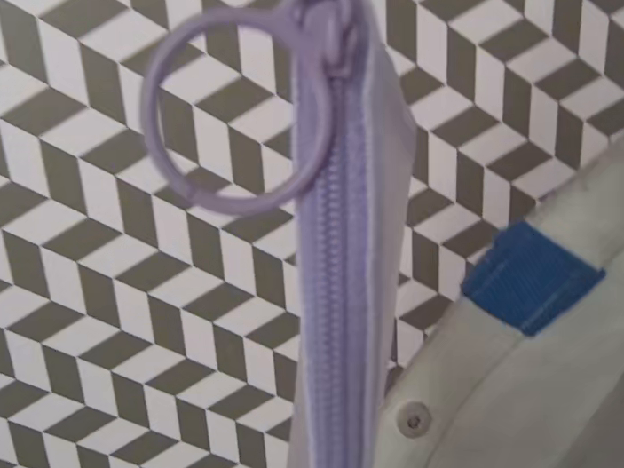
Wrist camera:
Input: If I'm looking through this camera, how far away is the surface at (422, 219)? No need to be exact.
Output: Around 0.36 meters.
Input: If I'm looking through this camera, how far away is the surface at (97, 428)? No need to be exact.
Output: Around 0.37 meters.
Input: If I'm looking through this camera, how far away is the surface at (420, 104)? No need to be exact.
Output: Around 0.34 meters.
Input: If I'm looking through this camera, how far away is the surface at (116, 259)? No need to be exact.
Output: Around 0.34 meters.
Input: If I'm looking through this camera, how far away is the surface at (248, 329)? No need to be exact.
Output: Around 0.37 meters.
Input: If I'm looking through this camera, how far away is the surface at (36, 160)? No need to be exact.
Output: Around 0.31 meters.
